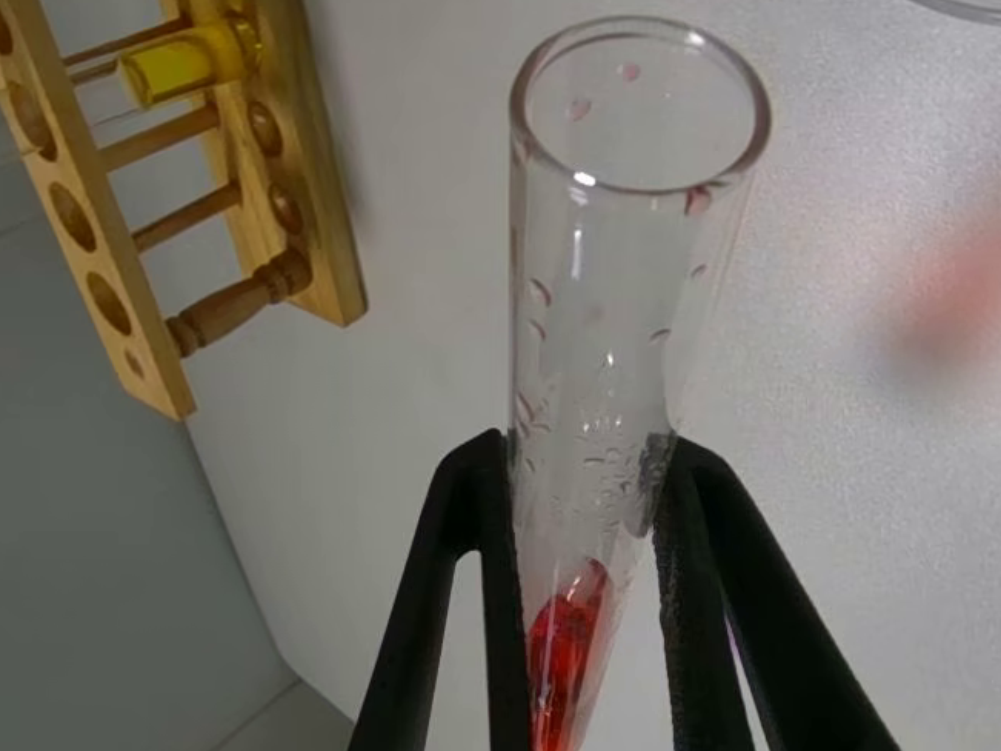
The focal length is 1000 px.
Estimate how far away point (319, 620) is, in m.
0.65
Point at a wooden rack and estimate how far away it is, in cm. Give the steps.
Position in the image: (256, 117)
Endpoints: (46, 209), (321, 94)
Size in pixels = √((321 - 46)² + (209 - 94)²) = 298 px
Actual size ≈ 9.4 cm
Distance from the camera = focal length × actual size / size in pixels = 1000 × 9.4 / 298 = 31.5 cm
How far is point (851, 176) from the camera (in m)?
0.21
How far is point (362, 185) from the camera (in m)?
0.34
